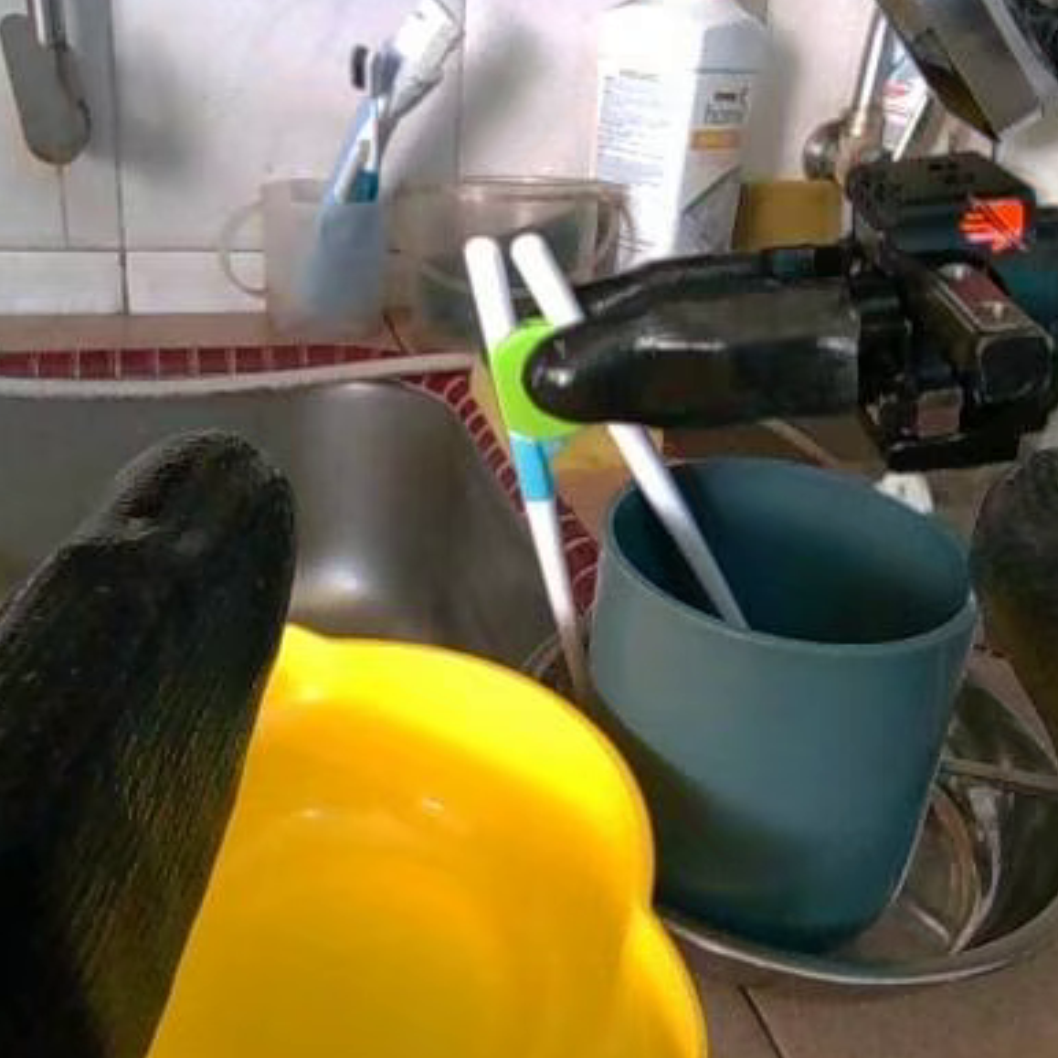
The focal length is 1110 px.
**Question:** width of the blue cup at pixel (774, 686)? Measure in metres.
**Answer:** 0.076 m

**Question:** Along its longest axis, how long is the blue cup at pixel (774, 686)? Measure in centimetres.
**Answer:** 10.7 cm

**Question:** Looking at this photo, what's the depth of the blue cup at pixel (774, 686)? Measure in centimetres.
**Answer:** 21.0 cm

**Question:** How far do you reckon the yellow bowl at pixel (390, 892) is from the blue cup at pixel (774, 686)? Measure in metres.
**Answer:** 0.091 m

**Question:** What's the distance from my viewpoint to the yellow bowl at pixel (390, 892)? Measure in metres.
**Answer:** 0.227 m

